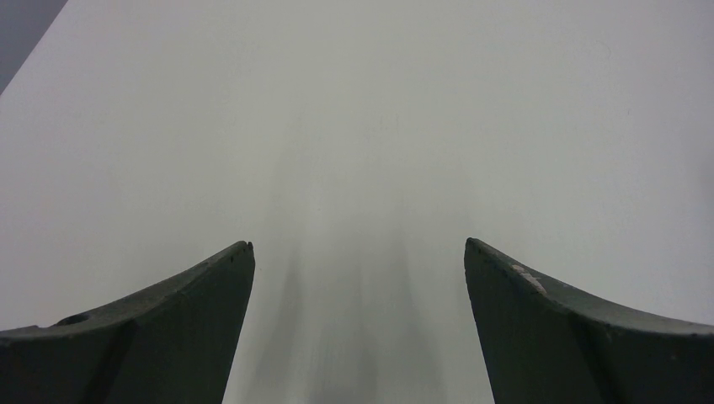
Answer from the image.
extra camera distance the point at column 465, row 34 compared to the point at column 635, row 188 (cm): 7
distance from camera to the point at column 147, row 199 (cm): 22
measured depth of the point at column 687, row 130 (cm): 25
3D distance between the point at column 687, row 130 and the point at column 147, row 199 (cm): 36
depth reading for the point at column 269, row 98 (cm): 26
